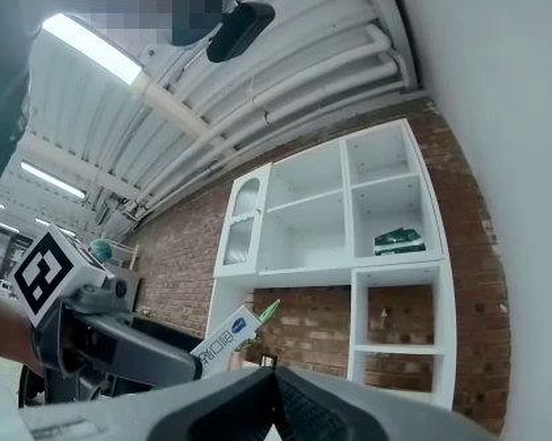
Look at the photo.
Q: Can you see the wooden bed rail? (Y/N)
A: N
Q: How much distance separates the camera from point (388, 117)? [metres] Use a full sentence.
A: The photo places point (388, 117) at a depth of 1.35 m.
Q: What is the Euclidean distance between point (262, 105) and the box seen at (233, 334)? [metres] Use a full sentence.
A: The box seen at (233, 334) lies at a distance from point (262, 105) of about 1.73 m.
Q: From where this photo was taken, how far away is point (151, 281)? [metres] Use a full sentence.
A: Point (151, 281) lies at roughly 2.30 m from the camera.
